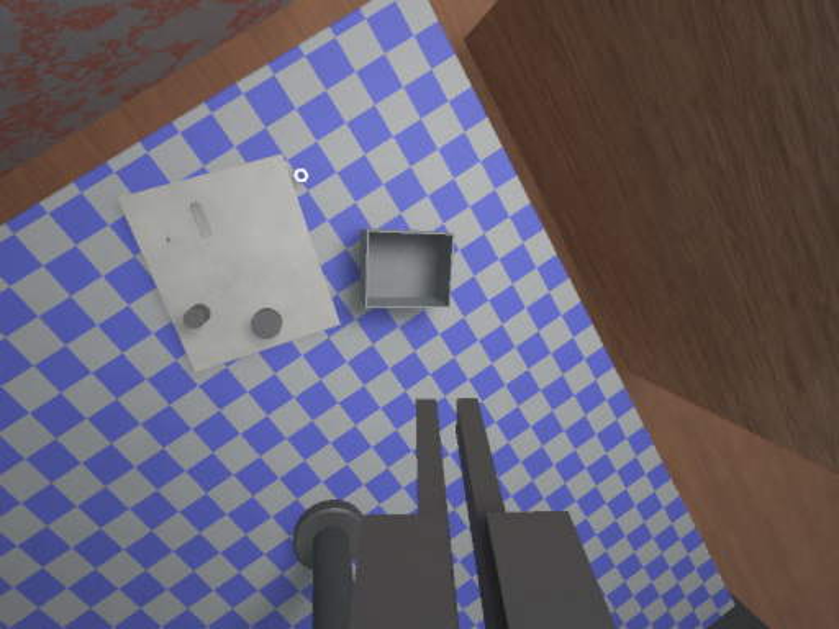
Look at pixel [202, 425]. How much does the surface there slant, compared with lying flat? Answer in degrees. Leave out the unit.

0

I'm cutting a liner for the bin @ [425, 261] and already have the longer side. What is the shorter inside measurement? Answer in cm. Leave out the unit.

7.6

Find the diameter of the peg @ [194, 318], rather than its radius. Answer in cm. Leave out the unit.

2.0

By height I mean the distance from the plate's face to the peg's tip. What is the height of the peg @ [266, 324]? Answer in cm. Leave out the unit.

1.3

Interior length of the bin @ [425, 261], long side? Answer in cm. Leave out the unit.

8.8

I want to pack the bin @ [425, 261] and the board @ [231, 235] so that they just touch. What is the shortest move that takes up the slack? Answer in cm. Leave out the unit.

3.0

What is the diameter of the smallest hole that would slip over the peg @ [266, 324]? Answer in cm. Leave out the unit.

3.2

